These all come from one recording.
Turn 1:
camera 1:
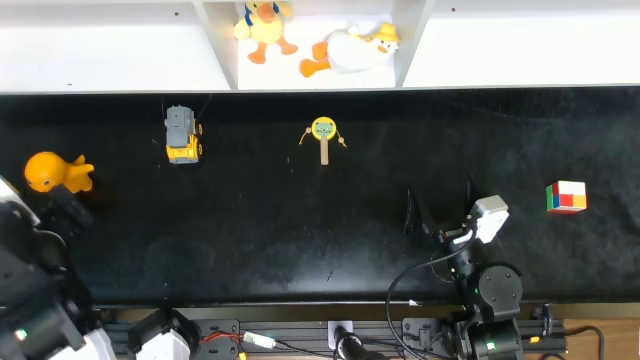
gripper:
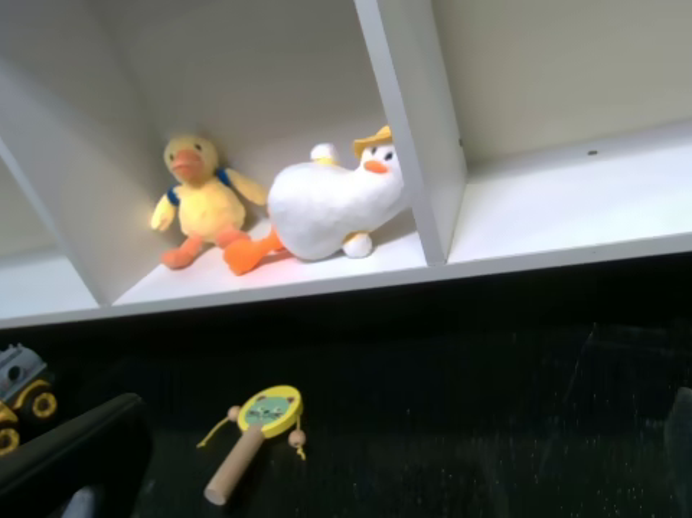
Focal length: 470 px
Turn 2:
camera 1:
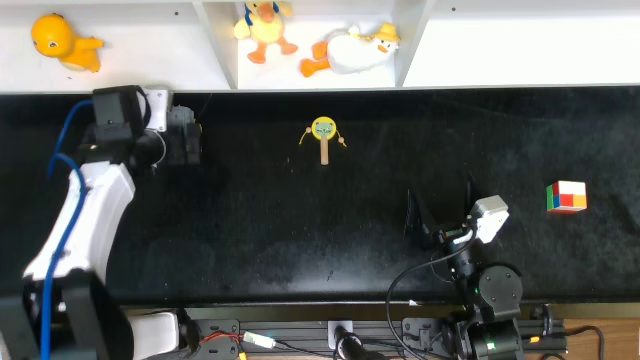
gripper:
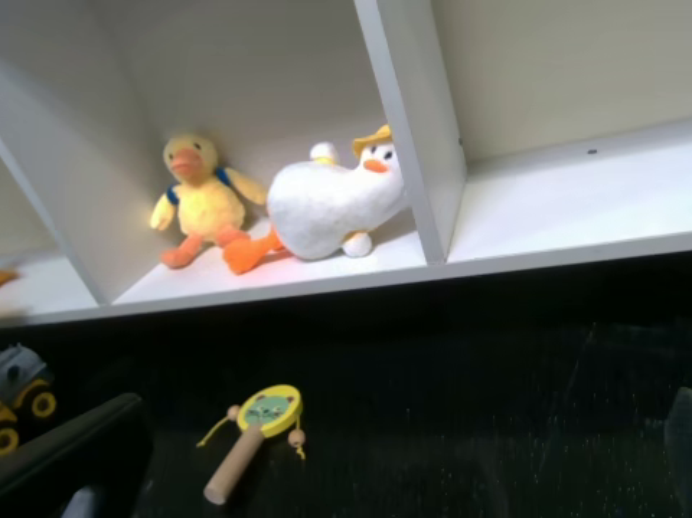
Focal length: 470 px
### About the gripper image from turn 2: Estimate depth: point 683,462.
around 8.1 centimetres

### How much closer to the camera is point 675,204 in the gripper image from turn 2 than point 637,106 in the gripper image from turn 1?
11.9 centimetres

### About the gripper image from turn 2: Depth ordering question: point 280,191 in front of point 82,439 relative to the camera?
no

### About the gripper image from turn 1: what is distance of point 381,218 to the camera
around 35.1 centimetres

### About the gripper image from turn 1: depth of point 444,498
around 26.0 centimetres

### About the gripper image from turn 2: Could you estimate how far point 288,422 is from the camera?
around 33.8 centimetres

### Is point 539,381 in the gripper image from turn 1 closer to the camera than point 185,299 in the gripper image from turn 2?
yes

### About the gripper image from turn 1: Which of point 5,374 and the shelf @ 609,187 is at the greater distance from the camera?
point 5,374

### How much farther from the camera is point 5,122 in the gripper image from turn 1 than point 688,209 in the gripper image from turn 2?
11.1 centimetres

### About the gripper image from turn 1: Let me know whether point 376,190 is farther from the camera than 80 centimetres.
no

